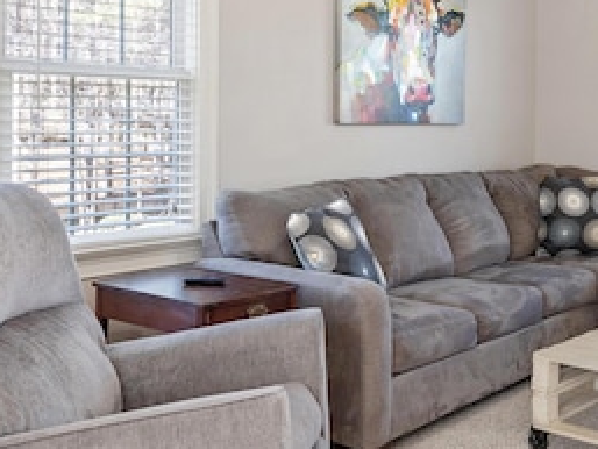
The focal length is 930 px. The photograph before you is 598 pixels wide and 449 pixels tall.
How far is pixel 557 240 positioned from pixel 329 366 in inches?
88.8

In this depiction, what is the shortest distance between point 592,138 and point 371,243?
89.2 inches

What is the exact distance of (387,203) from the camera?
428 centimetres

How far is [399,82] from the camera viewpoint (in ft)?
15.8

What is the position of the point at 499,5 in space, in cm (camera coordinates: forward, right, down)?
(550, 122, -134)

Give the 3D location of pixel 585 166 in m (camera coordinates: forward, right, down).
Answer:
(5.71, 1.80, -0.37)

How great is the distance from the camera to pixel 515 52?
569cm

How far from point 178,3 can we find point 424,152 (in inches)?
72.8

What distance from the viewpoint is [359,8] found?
450cm

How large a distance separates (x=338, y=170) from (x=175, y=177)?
0.99 meters

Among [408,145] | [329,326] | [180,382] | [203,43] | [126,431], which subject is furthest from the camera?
[408,145]

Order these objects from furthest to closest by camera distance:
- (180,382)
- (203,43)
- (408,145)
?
(408,145), (203,43), (180,382)

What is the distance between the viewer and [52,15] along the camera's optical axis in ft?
11.0

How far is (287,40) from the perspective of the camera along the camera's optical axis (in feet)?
13.7

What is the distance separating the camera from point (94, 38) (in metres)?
3.49

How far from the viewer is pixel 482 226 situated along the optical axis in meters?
4.72

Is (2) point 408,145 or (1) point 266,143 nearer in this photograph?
(1) point 266,143

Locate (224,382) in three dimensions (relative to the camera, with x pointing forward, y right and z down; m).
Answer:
(2.47, -0.19, 0.40)

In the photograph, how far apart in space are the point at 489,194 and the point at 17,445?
361 centimetres

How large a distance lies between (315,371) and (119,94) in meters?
1.57

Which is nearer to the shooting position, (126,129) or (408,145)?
(126,129)

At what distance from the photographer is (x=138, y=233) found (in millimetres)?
3693

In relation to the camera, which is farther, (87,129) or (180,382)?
(87,129)
